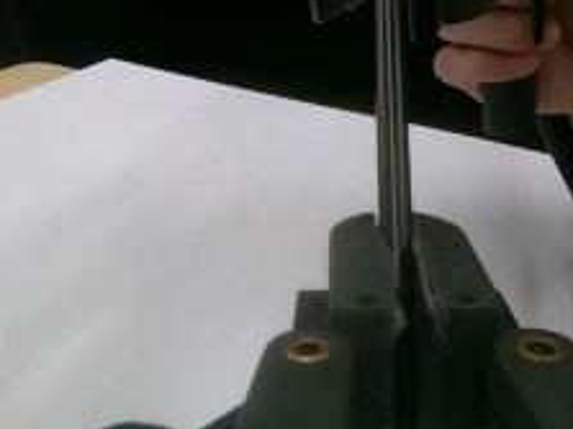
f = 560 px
Prompt: Which sits further from the lens, the surface at (255, 73) or the surface at (461, 150)?
Response: surface at (255, 73)

Prompt: Looking at this photo, would you say the surface at (209, 134) is nearer to the camera than the surface at (502, 268)? Answer yes or no.
Response: No.

Prompt: How far does the camera sit from the surface at (150, 327), in millimetres? Just the number.
Response: 275

